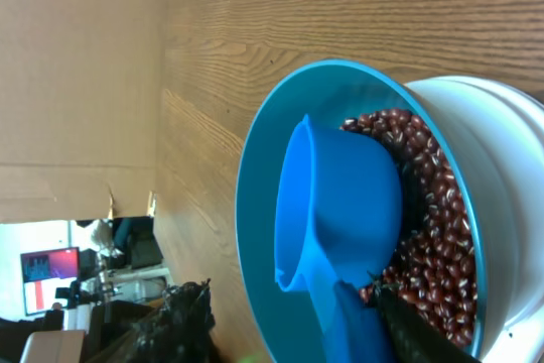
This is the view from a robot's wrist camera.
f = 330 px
Gripper pointing at the scale at pixel 532,146 with under 4 cm of offset from its axis? True or false? false
Left of the end effector or right of it, where's the bowl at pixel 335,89? Reply in plain English. To bring the tool in line with the bowl, nudge it right.
in the cam frame, jaws up or down toward the bowl
Reply in plain English. In the wrist camera frame, the gripper points at the bowl by going up.
How far should I advance the hand so its fingertips are level with the bowl? Round it. Reply in plain English. Counting only the direction the gripper points, the bowl is ahead of the jaw tips by 11 cm.
how much further does the gripper need to advance to be level with the scale at pixel 532,146
Round it. Reply in plain English. Measured along the approach axis, the fingertips are short of the scale at pixel 532,146 by 6 cm.
